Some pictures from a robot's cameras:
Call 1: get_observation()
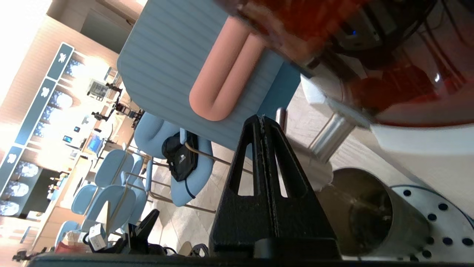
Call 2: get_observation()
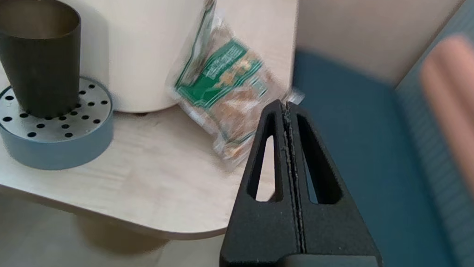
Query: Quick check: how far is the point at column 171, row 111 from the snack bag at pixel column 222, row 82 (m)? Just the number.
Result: 0.09
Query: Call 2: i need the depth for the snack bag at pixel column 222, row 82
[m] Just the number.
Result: 0.43
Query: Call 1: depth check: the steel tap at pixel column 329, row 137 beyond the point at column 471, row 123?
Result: yes
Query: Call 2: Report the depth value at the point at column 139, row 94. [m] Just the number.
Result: 0.40
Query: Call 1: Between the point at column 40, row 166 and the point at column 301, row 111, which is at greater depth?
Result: point at column 40, row 166
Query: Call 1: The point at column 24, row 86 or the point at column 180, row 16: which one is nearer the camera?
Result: point at column 180, row 16
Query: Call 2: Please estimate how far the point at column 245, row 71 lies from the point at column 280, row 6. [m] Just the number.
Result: 0.51
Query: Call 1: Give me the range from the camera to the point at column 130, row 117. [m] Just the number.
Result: 4.71
